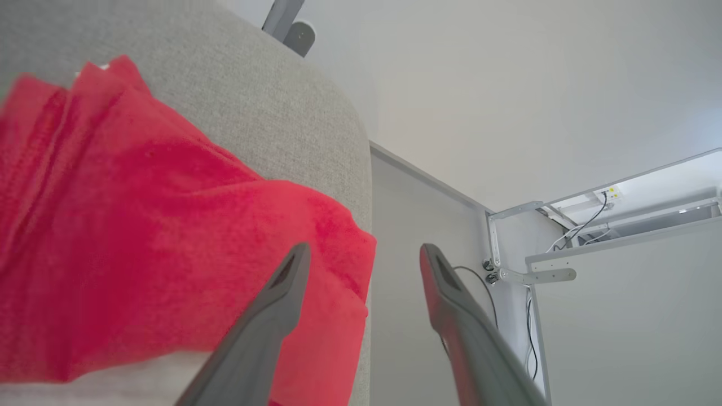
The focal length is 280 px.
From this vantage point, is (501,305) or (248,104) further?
(501,305)

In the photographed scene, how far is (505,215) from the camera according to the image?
112.5cm

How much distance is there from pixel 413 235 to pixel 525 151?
1.364 ft

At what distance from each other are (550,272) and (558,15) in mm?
809

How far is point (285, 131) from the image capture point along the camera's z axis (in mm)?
264

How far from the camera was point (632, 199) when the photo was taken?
128.7 cm

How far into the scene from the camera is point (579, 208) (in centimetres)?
140.2

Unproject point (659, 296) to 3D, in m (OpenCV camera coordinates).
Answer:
(0.814, 0.254, 0.718)

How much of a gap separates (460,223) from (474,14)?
0.708 meters

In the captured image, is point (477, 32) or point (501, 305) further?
point (501, 305)

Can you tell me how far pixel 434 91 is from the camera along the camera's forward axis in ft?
2.079

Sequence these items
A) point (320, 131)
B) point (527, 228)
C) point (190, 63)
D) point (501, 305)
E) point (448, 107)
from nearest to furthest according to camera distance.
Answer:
point (190, 63) → point (320, 131) → point (448, 107) → point (501, 305) → point (527, 228)

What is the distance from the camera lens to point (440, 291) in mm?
91

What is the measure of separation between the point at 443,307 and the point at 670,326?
1023 mm

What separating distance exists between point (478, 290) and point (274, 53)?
92.5cm

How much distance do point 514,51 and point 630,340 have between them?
0.835 m

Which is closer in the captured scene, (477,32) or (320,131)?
(320,131)

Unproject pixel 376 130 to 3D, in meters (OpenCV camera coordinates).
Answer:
(0.045, -0.194, 0.748)

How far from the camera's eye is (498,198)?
1077 mm

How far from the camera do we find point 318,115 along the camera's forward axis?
0.307 m

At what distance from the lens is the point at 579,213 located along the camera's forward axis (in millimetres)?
1445

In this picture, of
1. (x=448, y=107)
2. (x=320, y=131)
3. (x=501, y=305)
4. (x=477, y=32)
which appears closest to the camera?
(x=320, y=131)

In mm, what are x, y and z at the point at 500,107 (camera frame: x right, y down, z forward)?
(343, -233, 673)
